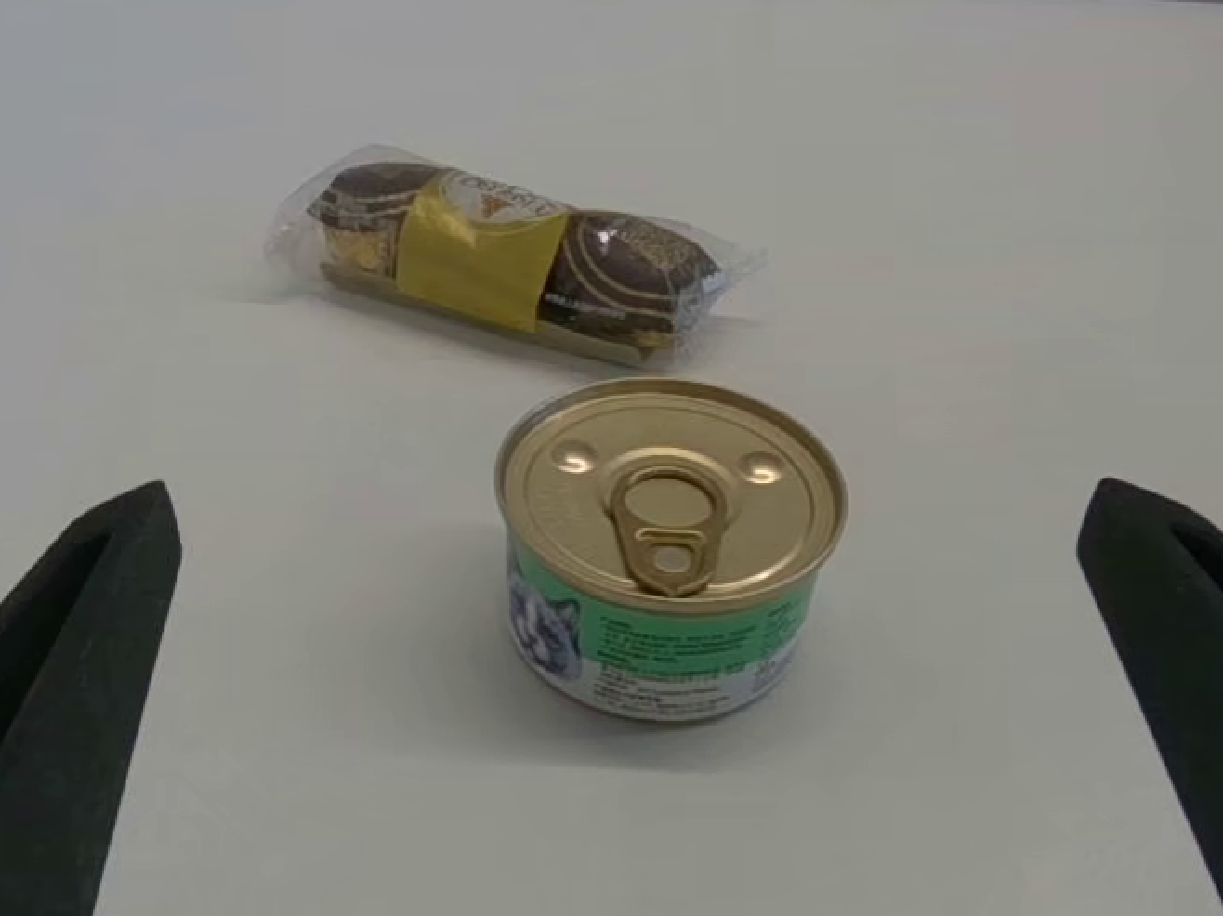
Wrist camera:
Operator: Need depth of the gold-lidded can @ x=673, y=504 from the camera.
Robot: Along the camera's viewing axis, the gold-lidded can @ x=673, y=504 is 25.5 cm out.
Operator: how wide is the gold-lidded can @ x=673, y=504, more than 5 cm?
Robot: Yes
